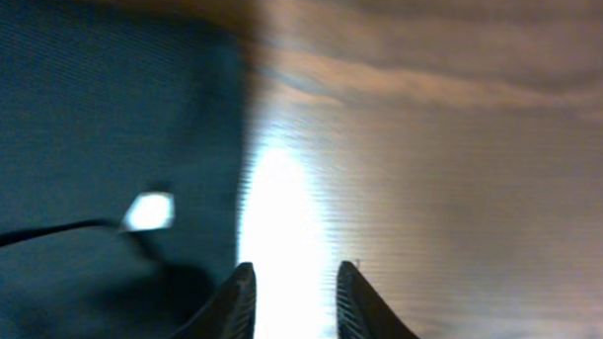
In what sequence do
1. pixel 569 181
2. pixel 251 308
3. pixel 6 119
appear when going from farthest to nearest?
pixel 569 181 > pixel 6 119 > pixel 251 308

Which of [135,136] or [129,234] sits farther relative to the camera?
[129,234]

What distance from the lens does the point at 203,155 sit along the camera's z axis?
181 millimetres

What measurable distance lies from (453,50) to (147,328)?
0.250 m

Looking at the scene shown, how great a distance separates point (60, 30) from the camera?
147 millimetres

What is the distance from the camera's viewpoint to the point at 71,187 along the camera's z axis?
174 mm

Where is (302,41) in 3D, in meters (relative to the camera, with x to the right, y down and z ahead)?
(0.000, -0.065, 0.161)

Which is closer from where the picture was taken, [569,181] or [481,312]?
[569,181]

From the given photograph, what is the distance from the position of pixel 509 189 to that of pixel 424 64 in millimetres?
103

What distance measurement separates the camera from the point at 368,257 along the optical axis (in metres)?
0.224

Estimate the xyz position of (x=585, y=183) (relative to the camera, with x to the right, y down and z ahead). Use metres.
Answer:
(0.182, 0.009, 0.206)

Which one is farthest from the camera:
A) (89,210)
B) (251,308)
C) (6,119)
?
(89,210)

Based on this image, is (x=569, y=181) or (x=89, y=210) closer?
(x=89, y=210)

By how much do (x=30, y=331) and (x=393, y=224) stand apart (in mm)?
239

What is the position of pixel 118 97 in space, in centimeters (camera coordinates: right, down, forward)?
(-9.3, -3.7, 16.1)

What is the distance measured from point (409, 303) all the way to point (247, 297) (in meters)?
0.205

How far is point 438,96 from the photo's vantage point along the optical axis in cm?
17.6

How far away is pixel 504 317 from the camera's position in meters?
0.257

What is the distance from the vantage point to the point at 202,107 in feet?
0.555

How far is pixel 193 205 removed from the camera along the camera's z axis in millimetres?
192

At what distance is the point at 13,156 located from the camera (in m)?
0.162

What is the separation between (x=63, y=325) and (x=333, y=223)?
0.598 ft

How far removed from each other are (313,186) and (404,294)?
4.59 inches
